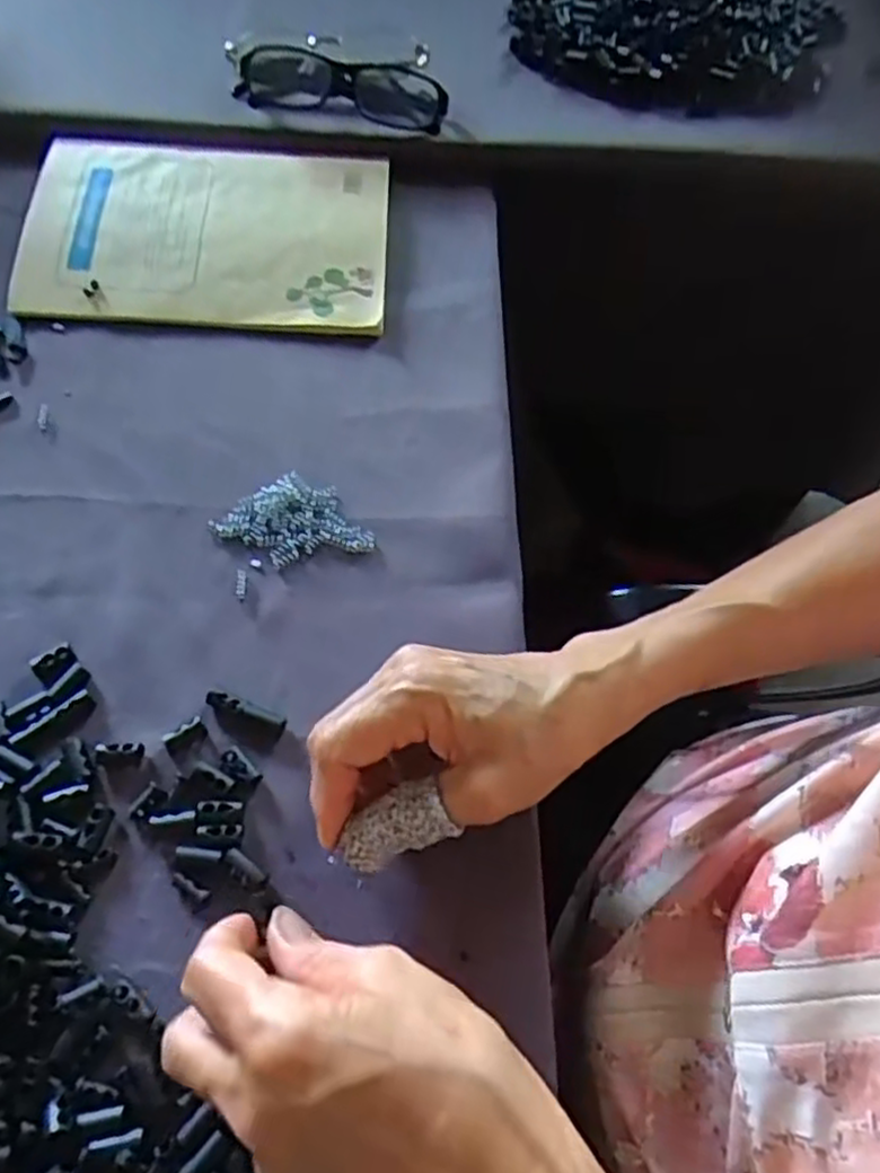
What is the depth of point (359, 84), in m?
0.499
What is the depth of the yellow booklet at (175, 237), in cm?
48.1
